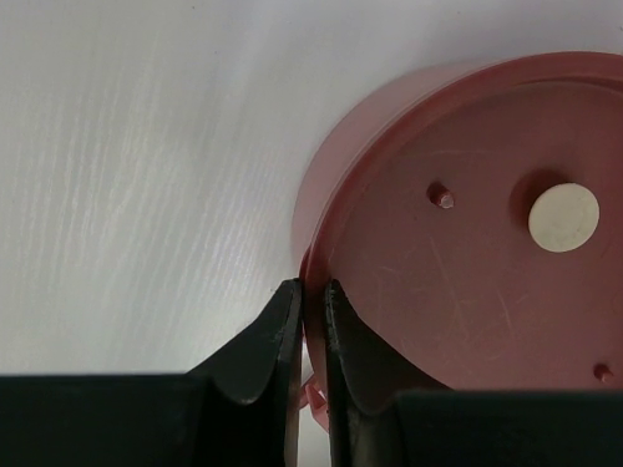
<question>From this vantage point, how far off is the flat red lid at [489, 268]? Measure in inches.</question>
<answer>6.0 in</answer>
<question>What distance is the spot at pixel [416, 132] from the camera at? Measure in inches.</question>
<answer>5.2 in</answer>
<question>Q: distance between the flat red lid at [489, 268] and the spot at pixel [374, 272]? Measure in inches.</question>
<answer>1.4 in</answer>
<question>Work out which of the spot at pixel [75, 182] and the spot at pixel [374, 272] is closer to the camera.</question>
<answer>the spot at pixel [374, 272]</answer>
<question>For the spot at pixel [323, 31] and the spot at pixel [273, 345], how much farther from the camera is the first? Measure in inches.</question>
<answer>3.6 in</answer>
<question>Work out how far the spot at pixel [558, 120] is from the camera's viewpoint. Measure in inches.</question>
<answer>5.4 in</answer>
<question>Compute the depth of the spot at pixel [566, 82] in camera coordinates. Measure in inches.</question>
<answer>5.3 in</answer>
